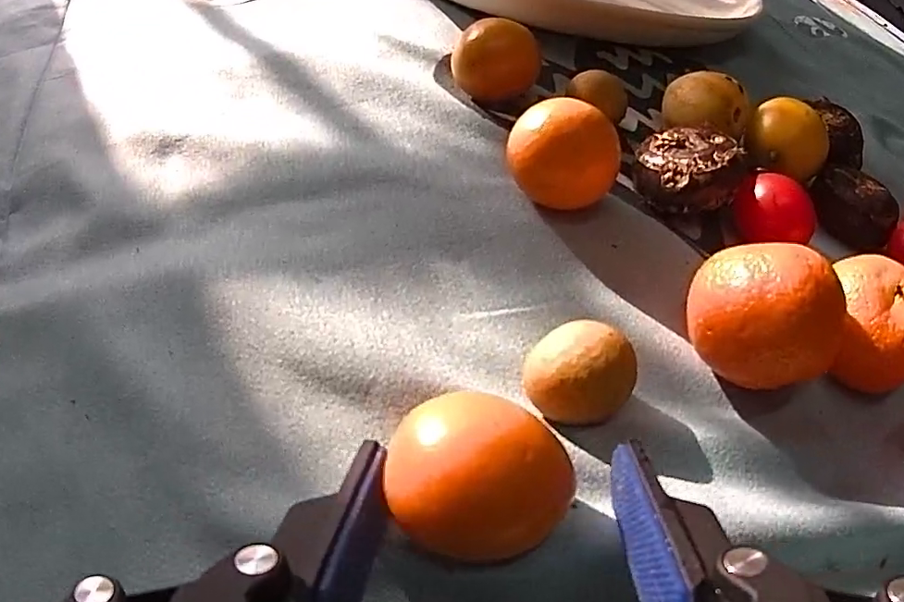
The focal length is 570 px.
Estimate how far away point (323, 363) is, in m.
0.144
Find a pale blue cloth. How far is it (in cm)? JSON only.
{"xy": [152, 244], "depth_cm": 16.2}
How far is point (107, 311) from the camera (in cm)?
14.4
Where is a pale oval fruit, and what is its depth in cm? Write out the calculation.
Pixel: (578, 374)
Edge pixels: (545, 336), (618, 410)
Apparent span = √((618 - 545)² + (410 - 336)²) = 104 px
Physical span ≈ 2.6 cm
Depth = focal length · physical span / apparent span = 570 · 2.6 / 104 = 14.2 cm
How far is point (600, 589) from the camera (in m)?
0.114
